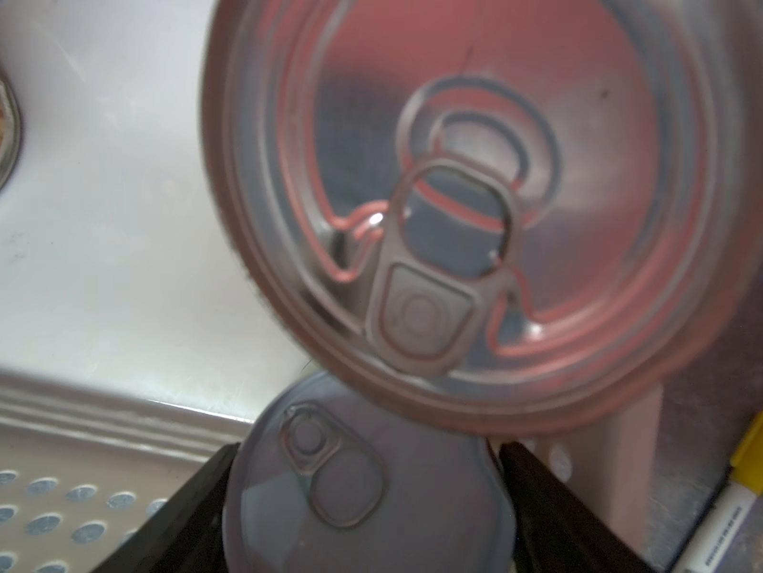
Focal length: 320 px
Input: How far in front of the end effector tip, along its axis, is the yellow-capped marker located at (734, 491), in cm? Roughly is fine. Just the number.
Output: 4
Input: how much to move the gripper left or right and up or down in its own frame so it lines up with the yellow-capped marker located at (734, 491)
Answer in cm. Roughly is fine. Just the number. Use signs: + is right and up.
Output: [18, -7]
